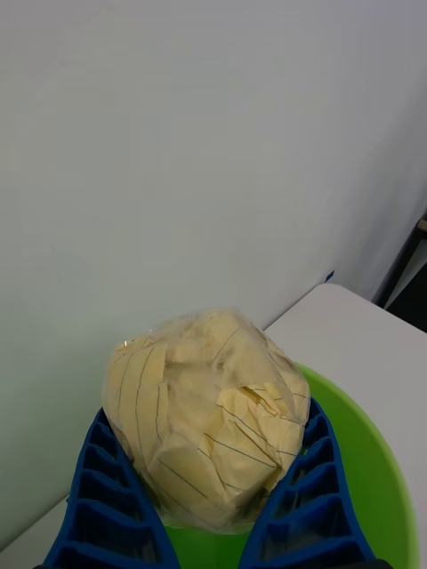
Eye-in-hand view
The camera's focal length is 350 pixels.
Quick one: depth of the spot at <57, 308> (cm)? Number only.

24.9

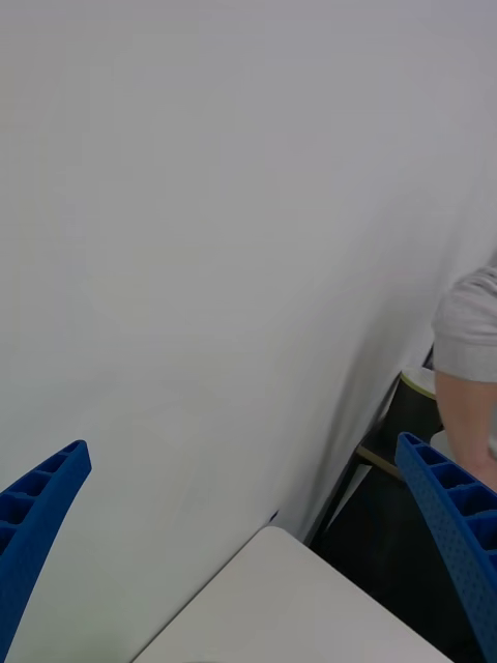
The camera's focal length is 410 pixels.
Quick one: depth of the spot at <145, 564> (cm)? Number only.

40.9

